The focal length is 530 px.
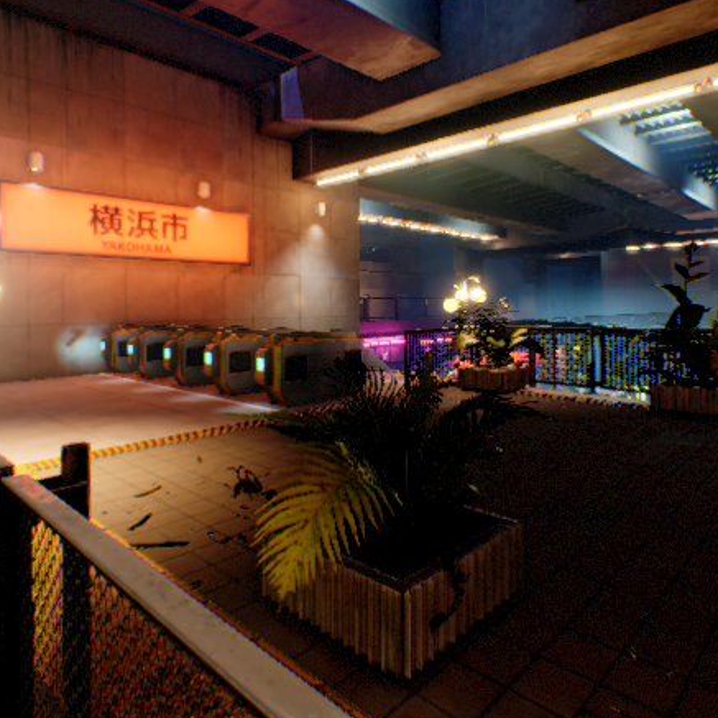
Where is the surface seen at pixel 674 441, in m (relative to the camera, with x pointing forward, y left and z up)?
(6.36, -3.87, -0.98)

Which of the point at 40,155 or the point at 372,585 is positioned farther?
the point at 40,155

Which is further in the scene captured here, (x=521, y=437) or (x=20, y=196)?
(x=20, y=196)

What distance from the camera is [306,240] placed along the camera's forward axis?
18937mm

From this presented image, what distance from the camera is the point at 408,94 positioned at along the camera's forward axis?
1248cm

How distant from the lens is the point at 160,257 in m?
15.1

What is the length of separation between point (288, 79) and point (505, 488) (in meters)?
15.2

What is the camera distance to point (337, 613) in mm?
2683

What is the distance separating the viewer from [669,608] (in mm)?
2970

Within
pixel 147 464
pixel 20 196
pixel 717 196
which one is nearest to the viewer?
pixel 147 464

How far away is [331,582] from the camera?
2720 millimetres

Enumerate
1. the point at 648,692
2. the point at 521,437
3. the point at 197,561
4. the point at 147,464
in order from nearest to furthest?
the point at 648,692 → the point at 197,561 → the point at 147,464 → the point at 521,437

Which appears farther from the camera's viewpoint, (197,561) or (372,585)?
(197,561)

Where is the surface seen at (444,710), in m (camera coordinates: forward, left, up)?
(2.34, -0.36, -1.45)

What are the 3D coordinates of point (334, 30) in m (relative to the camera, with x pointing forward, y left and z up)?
(10.71, 0.53, 7.11)

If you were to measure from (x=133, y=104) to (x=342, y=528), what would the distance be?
15.8 meters

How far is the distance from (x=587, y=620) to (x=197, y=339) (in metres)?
10.1

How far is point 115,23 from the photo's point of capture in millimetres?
13948

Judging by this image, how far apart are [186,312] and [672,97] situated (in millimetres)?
13855

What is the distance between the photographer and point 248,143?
17.0m

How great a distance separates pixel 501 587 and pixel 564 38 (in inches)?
417

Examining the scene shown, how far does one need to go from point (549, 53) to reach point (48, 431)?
1111 centimetres

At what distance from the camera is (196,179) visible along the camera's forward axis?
1586cm
